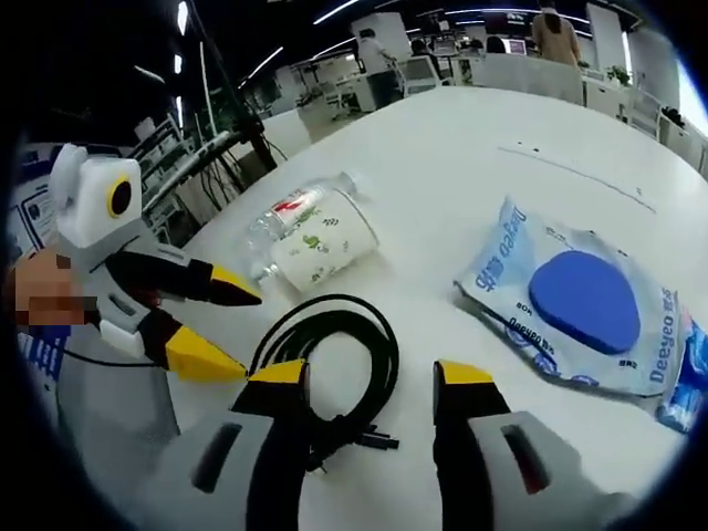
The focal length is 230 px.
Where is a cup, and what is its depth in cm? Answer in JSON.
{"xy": [333, 237], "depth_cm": 18.2}
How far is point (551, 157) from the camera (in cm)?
25.0
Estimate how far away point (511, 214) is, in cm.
16.9
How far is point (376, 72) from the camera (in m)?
2.694
